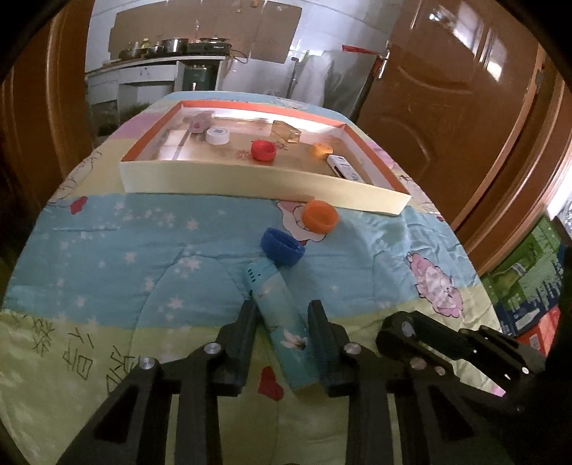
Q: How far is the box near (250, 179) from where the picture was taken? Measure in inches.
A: 6.9 in.
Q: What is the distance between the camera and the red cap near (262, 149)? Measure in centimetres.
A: 22.9 cm.
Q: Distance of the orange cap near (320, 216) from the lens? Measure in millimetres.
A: 182 mm.
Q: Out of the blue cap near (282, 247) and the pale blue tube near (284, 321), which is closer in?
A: The pale blue tube.
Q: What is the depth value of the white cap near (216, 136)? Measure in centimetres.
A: 22.7 cm.
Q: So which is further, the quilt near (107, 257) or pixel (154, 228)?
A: Pixel (154, 228).
